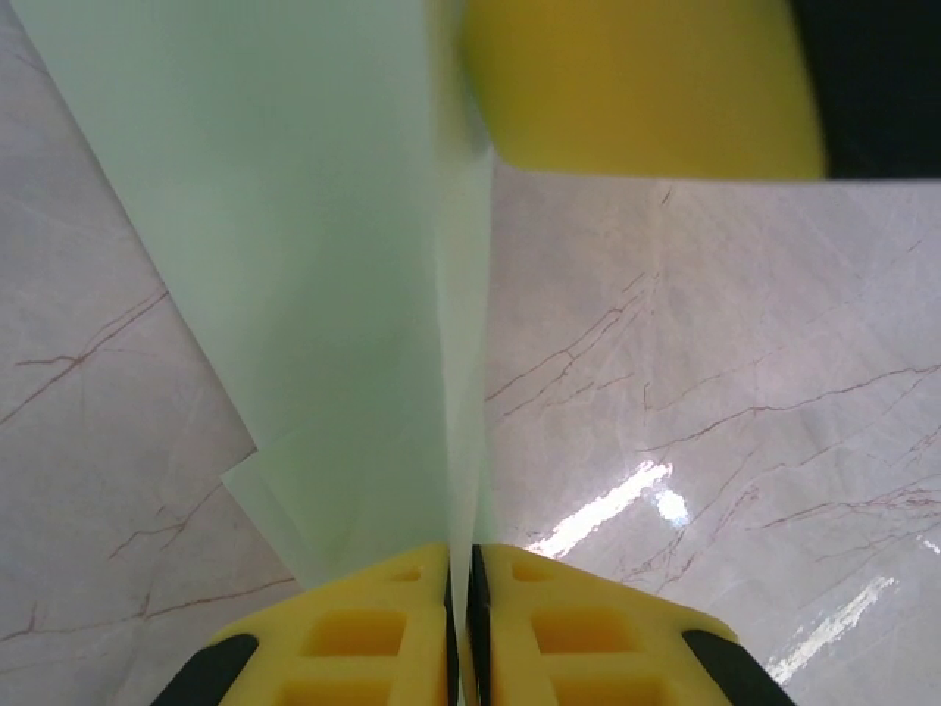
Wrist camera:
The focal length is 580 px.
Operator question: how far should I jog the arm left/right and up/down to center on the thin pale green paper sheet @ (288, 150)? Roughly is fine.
3cm to the left and 6cm up

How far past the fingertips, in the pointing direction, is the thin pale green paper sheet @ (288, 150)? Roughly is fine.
3cm

